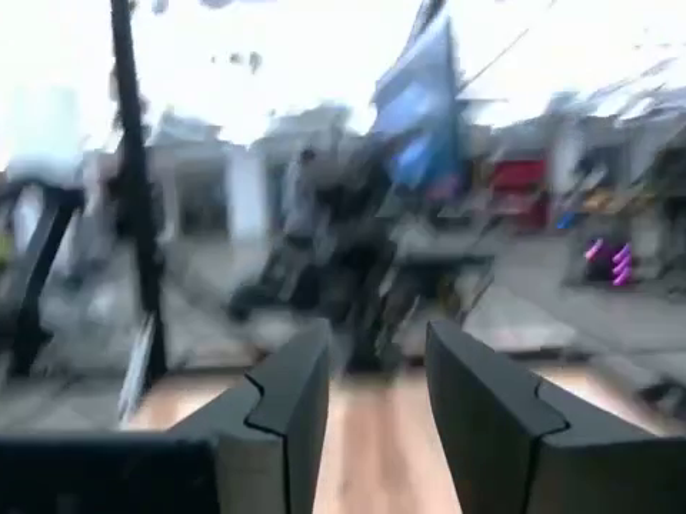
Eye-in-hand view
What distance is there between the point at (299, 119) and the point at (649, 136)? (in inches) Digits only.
126.9
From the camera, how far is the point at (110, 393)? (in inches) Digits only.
30.0
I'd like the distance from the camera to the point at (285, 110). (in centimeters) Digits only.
395.7
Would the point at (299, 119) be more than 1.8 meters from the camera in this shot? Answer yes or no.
yes
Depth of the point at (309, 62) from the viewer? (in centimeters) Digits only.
380.9
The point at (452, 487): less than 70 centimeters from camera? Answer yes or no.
yes
